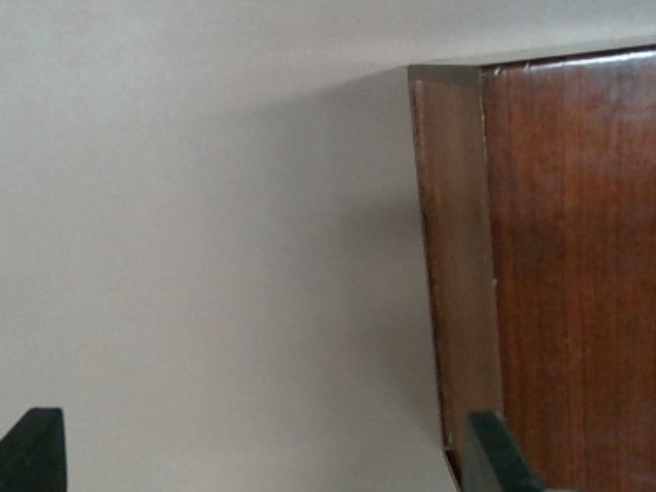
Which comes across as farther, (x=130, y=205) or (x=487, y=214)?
(x=130, y=205)

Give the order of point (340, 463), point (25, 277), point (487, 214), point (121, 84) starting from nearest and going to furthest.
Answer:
1. point (487, 214)
2. point (121, 84)
3. point (25, 277)
4. point (340, 463)

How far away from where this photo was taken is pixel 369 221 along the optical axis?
22.33 inches

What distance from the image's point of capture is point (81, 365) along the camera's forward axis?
58.5 centimetres

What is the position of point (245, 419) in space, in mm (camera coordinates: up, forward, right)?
(-151, 606, -73)

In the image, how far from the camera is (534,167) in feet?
1.15

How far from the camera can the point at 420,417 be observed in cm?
61.5

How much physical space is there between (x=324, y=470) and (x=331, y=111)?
1.044 feet

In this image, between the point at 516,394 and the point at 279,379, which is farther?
the point at 279,379

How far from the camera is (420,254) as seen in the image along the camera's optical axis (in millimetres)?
577

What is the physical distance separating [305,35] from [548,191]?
0.26 m

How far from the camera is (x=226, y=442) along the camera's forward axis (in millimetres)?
611

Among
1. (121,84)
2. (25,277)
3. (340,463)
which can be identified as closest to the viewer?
(121,84)

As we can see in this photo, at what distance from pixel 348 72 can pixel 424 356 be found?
0.25 m

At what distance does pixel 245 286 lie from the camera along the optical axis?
0.58 m

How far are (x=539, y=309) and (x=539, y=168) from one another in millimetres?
76

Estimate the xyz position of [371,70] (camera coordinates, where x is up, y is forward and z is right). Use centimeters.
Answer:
(14.0, 53.6, 3.5)

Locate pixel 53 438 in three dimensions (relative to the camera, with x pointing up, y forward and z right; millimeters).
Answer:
(-41, 147, -59)

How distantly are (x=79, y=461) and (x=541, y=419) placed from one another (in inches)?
16.31

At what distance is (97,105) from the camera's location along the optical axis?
53.1 cm

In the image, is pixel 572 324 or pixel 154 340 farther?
pixel 154 340

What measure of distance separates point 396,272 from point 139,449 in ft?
0.90

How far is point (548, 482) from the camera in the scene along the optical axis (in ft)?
1.30
